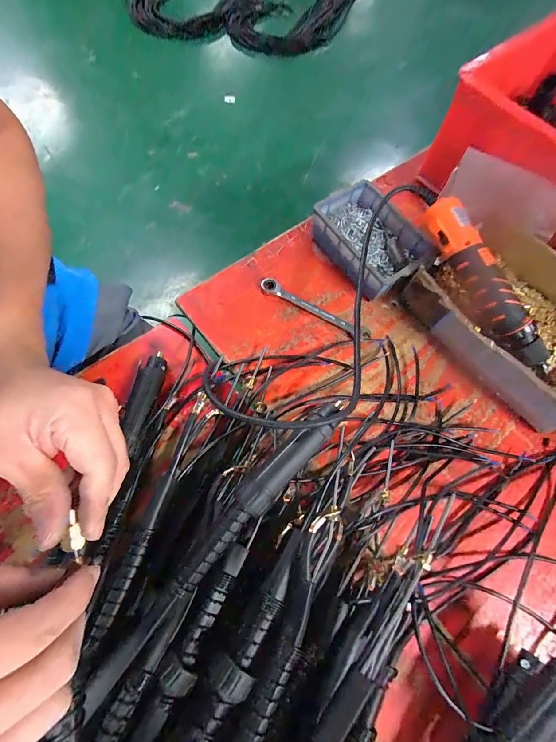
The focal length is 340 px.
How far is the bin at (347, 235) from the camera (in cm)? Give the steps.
Edges: (328, 196), (406, 277)
Physical size across the view ≈ 15.2 cm
Size in pixels = sqrt((406 - 328)^2 + (277 - 196)^2) = 112 px
Distance = focal length * physical size / size in pixels = 340 * 15.2 / 112 = 46.1 cm
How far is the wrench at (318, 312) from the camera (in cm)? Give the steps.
Edges: (261, 281), (367, 338)
Physical size across the view ≈ 15.6 cm
Size in pixels = sqrt((367 - 261)^2 + (338 - 281)^2) = 120 px
Distance = focal length * physical size / size in pixels = 340 * 15.6 / 120 = 44.2 cm
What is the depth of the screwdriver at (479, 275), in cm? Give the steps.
Edges: (434, 202), (540, 375)
Physical size across the view ≈ 24.1 cm
Size in pixels = sqrt((540 - 434)^2 + (375 - 202)^2) = 203 px
Distance = focal length * physical size / size in pixels = 340 * 24.1 / 203 = 40.4 cm
